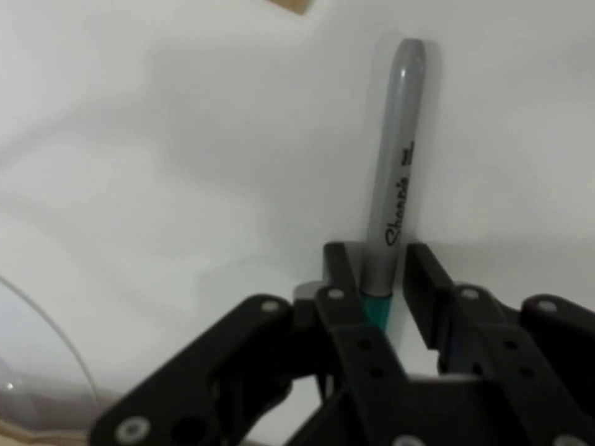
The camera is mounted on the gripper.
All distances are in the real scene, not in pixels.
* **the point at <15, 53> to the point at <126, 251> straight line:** 0.07 meters.
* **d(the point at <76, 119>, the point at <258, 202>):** 0.07 meters.
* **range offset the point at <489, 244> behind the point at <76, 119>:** 0.02 meters.
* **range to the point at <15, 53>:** 0.14 meters.
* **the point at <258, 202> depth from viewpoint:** 0.16 meters.
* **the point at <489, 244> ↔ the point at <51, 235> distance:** 0.16 meters.
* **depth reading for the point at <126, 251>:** 0.17 meters.
